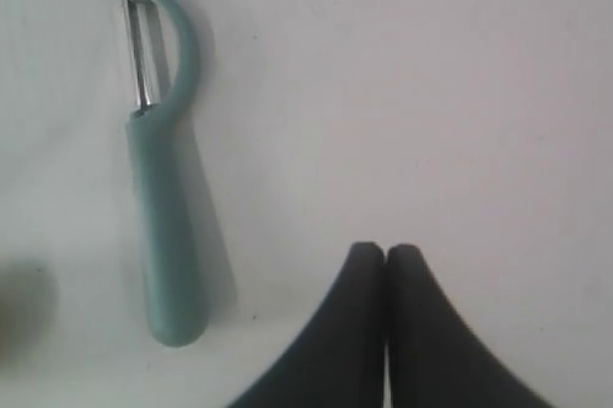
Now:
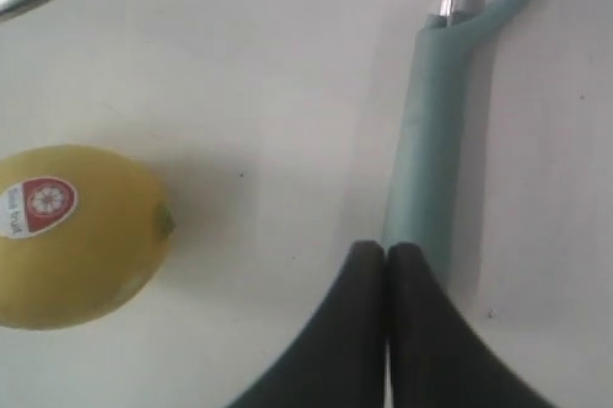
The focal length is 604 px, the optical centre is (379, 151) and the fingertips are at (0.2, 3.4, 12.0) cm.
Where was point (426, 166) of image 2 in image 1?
[158, 215]
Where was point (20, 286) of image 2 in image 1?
out of view
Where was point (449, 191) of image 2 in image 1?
[182, 228]
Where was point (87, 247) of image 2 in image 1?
out of view
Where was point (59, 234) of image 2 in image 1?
out of view
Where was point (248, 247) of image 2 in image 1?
[62, 327]
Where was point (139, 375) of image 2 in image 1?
out of view
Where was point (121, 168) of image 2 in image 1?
out of view
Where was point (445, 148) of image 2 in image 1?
[168, 198]
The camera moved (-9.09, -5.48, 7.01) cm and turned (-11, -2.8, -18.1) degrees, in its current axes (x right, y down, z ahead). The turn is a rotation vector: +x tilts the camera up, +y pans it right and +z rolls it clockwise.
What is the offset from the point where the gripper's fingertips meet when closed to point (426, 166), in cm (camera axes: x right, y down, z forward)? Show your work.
In image 1: (158, 215)
Lens distortion: small
Corrected for the turn = (158, 215) rotated by (11, 2.8, 18.1) degrees = (198, 34)
Parallax in x = 198 - 426 = -228 px
Pixels from centre = 198 - 379 = -181 px
Depth = (focal length * move right - pixels from centre * move ahead) / parallax = (604 * (-9.09) - (-181) * 7.01) / (-228) = (-5490.36 - (-1268.81)) / (-228) = -4221.55 / (-228) = 18.5 cm
Right of the camera = (x - centre x) * depth / focal length = (426 - 379) * 18.5 / 604 = 1.4 cm
Down from the camera = (y - centre y) * depth / focal length = (166 - 151) * 18.5 / 604 = 0.5 cm
Offset = (right, down, depth) - fingertips = (1.4, 0.5, 18.5) - (0.2, 3.4, 12.0) = (1.2, -2.9, 6.5) cm
If I closed now, would that point be between the fingertips? no
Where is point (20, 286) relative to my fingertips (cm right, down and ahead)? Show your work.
In image 1: out of view, so can't triangulate
Depth by eye ≈ 16.3 cm
Right of the camera = (x - centre x) * depth / focal length = (20 - 379) * 16.3 / 604 = -9.7 cm
Down from the camera = (y - centre y) * depth / focal length = (286 - 151) * 16.3 / 604 = 3.6 cm
Offset = (right, down, depth) - fingertips = (-9.7, 3.6, 16.3) - (0.2, 3.4, 12.0) = (-9.9, 0.2, 4.3) cm
If I closed now, would that point be between the fingertips? no
